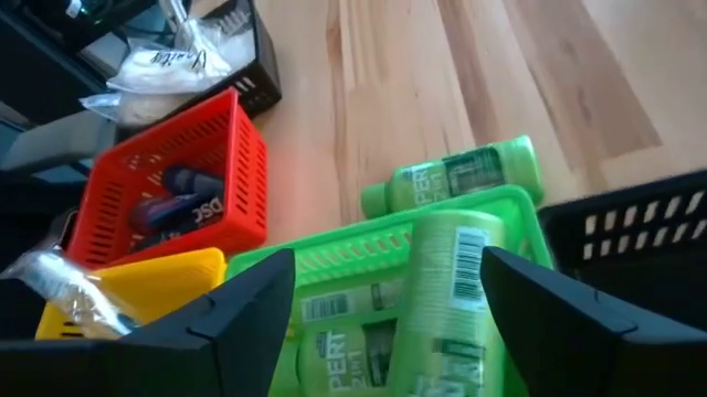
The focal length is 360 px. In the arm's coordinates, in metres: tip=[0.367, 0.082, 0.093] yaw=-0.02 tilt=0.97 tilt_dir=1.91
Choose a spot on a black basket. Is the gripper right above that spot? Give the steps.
Black basket: at (624, 235)
Where the gripper would land: (465, 316)
Error right in the image ≈ 0.074 m
Error up in the image ≈ 0.021 m
Image right, in the arm's axes = (cos(yaw), sin(yaw)) = (cos(-0.02), sin(-0.02)) = (1.000, -0.020)
Image up, in the arm's axes = (-sin(yaw), cos(yaw)) = (0.020, 1.000)
Move = error right · image right + error up · image up = 0.074 · (1.000, -0.020) + 0.021 · (0.020, 1.000) = (0.074, 0.020) m
Goal = tip + move = (0.367, 0.082) + (0.074, 0.020) = (0.441, 0.102) m
Length of the move = √(0.074² + 0.020²) = 0.077 m
Lined up (within 0.02 m)? 0.077 ≥ 0.02, so no
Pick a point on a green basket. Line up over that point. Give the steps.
Green basket: at (365, 247)
Where the gripper would land: (465, 316)
Error right in the image ≈ -0.037 m
Error up in the image ≈ 0.029 m
Image right, in the arm's axes = (cos(yaw), sin(yaw)) = (cos(-0.02), sin(-0.02)) = (1.000, -0.020)
Image up, in the arm's axes = (-sin(yaw), cos(yaw)) = (0.020, 1.000)
Move = error right · image right + error up · image up = -0.037 · (1.000, -0.020) + 0.029 · (0.020, 1.000) = (-0.036, 0.030) m
Goal = tip + move = (0.367, 0.082) + (-0.036, 0.030) = (0.331, 0.112) m
Length of the move = √((-0.036)² + 0.030²) = 0.047 m
Lined up before the move (within 0.02 m)? 0.047 ≥ 0.02, so no
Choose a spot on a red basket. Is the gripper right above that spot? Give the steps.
Red basket: at (207, 139)
Where the gripper would land: (465, 316)
Error right in the image ≈ -0.177 m
Error up in the image ≈ 0.144 m
Image right, in the arm's axes = (cos(yaw), sin(yaw)) = (cos(-0.02), sin(-0.02)) = (1.000, -0.020)
Image up, in the arm's axes = (-sin(yaw), cos(yaw)) = (0.020, 1.000)
Move = error right · image right + error up · image up = -0.177 · (1.000, -0.020) + 0.144 · (0.020, 1.000) = (-0.174, 0.148) m
Goal = tip + move = (0.367, 0.082) + (-0.174, 0.148) = (0.193, 0.230) m
Length of the move = √((-0.174)² + 0.148²) = 0.228 m
Lined up (within 0.02 m)? 0.228 ≥ 0.02, so no
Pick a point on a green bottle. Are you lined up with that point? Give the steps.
Green bottle: at (499, 163)
Where the gripper would land: (465, 316)
Error right in the image ≈ 0.034 m
Error up in the image ≈ 0.069 m
Image right, in the arm's axes = (cos(yaw), sin(yaw)) = (cos(-0.02), sin(-0.02)) = (1.000, -0.020)
Image up, in the arm's axes = (-sin(yaw), cos(yaw)) = (0.020, 1.000)
Move = error right · image right + error up · image up = 0.034 · (1.000, -0.020) + 0.069 · (0.020, 1.000) = (0.035, 0.068) m
Goal = tip + move = (0.367, 0.082) + (0.035, 0.068) = (0.402, 0.150) m
Length of the move = √(0.035² + 0.068²) = 0.076 m
Lined up (within 0.02 m)? 0.076 ≥ 0.02, so no
